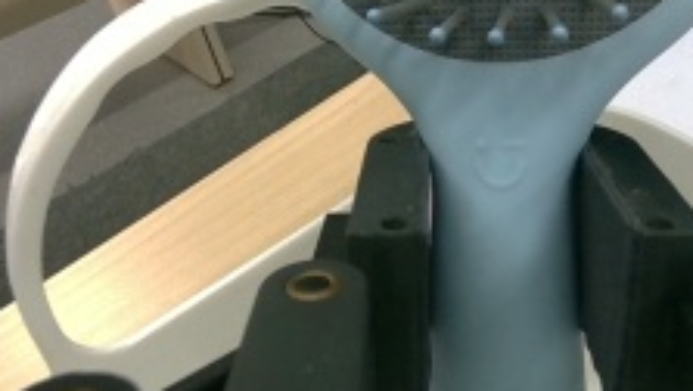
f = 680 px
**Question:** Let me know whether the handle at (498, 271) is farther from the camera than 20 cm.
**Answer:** no

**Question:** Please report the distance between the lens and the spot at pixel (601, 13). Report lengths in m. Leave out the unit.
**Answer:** 0.082

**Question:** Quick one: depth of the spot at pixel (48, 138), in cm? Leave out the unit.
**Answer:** 10.9

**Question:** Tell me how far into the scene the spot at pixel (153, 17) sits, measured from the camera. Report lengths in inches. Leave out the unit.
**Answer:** 4.3

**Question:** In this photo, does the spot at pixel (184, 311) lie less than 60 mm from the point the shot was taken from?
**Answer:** no

